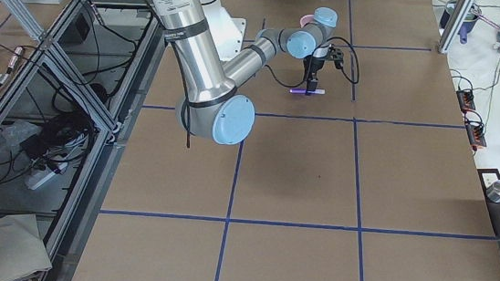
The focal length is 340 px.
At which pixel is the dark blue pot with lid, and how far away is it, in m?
(469, 26), 1.647 m
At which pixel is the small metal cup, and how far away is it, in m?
(498, 192), 1.089 m
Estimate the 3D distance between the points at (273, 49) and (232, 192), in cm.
47.3
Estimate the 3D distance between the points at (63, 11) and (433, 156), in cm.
182.4
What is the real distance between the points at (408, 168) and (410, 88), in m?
0.363
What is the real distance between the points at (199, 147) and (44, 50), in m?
0.992
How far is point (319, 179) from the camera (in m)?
1.104
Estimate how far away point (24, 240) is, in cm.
163.5
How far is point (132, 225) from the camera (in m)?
1.011
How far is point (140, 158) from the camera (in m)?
1.146
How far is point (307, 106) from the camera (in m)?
1.276
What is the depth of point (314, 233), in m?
1.001
